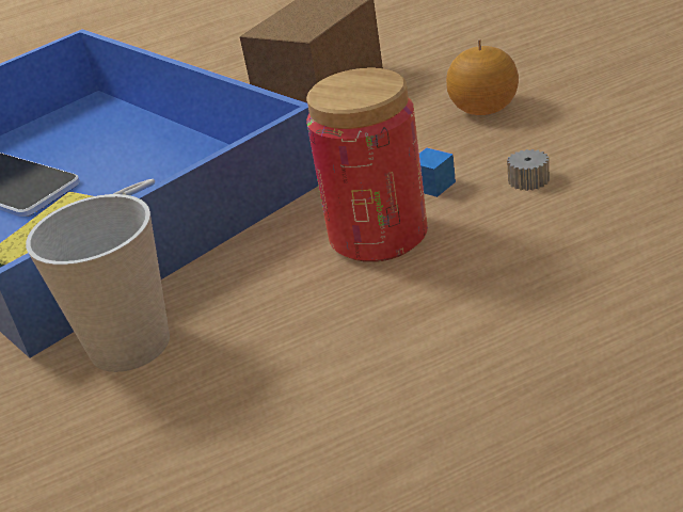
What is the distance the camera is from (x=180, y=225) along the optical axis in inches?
29.14

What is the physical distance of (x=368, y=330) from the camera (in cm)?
65.4

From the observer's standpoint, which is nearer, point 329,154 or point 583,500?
point 583,500

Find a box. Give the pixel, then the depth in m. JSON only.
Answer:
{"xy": [311, 45], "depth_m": 0.895}

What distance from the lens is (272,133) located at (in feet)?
2.540

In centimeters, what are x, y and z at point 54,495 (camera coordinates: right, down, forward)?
(-17.5, 14.6, 56.6)

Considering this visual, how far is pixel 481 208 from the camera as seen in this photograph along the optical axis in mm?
761

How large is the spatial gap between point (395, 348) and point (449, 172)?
0.212 meters

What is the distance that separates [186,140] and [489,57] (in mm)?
310

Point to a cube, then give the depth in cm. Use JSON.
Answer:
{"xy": [437, 171], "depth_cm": 77.4}

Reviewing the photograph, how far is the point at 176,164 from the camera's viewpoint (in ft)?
2.955

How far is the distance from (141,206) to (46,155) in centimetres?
37.4

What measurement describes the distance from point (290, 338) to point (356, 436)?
11.1cm

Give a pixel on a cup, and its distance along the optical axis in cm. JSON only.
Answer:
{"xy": [107, 283], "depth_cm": 60.3}

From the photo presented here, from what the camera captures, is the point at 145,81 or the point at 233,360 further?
the point at 145,81

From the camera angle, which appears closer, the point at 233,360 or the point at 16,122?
the point at 233,360

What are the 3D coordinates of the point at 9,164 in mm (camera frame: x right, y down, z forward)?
(-337, -93, 940)

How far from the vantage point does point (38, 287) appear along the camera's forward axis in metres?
0.670

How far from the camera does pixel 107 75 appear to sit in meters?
1.051

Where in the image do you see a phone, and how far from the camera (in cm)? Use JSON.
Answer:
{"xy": [9, 184], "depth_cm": 90.4}

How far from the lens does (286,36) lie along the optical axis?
2.996 feet
